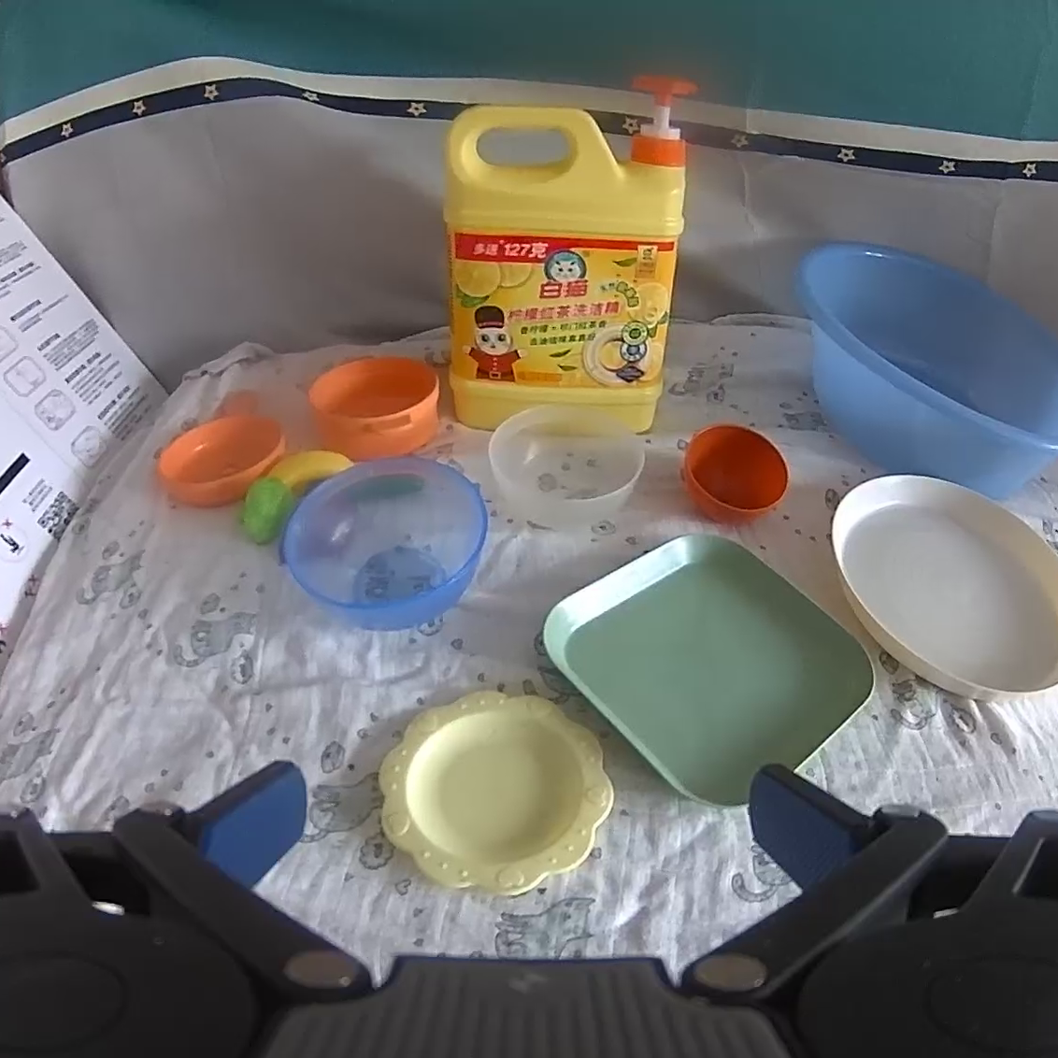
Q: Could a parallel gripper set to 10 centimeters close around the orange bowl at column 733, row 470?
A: Yes.
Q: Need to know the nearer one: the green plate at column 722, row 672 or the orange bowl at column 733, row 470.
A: green plate
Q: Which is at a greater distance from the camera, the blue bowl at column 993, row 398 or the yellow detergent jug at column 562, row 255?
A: blue bowl
